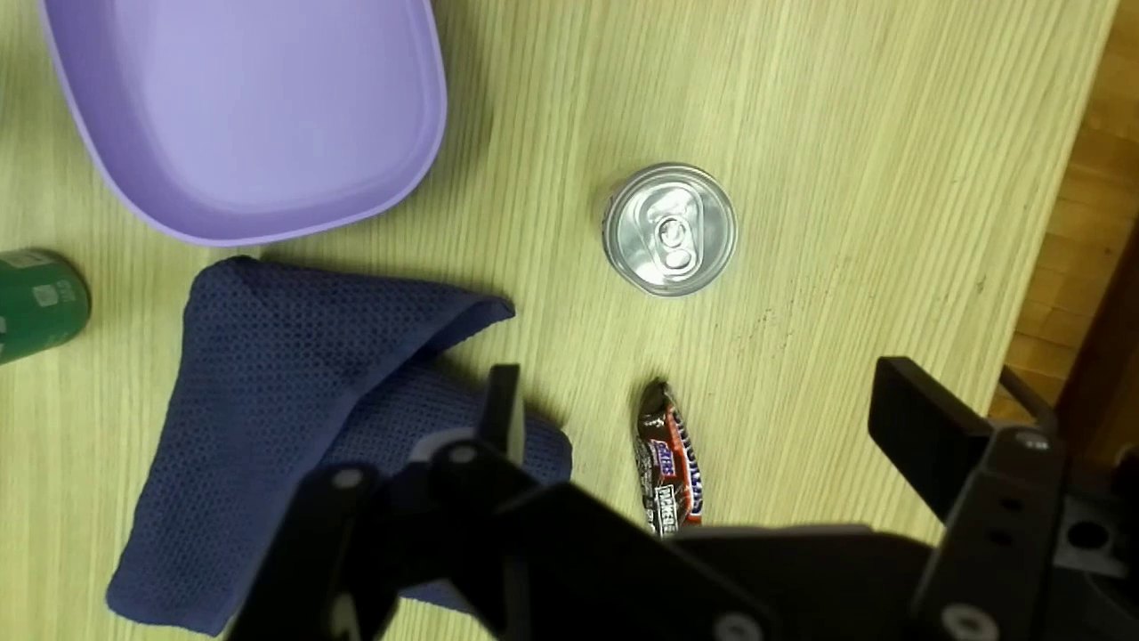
[request] How broad is the silver Diet Coke can?
[reply] ~5.2 centimeters.
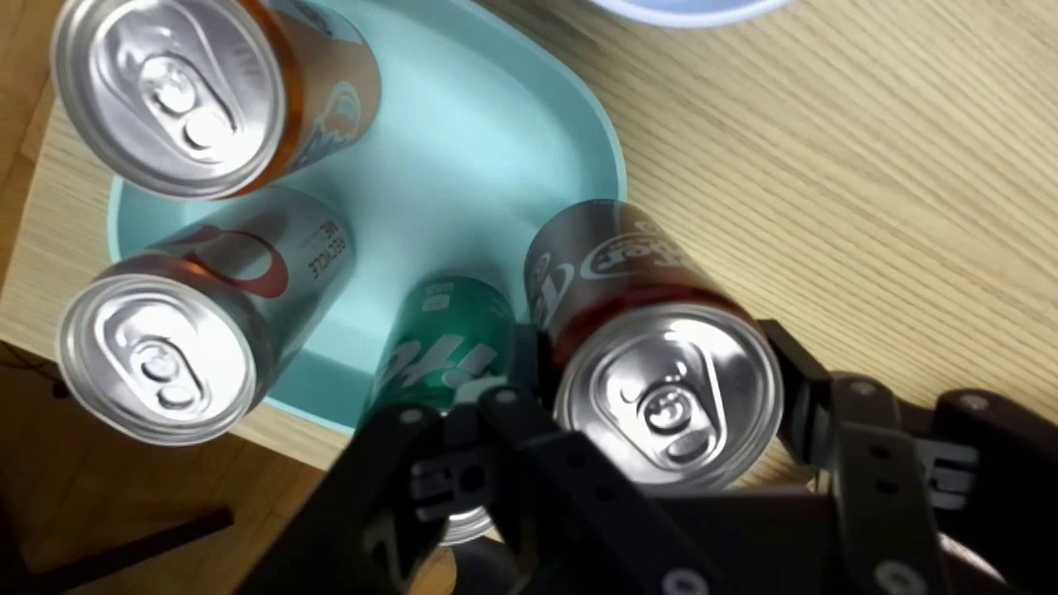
[request] How broad is the Diet Coke can at <185, 327>?
[reply] ~5.1 centimeters.
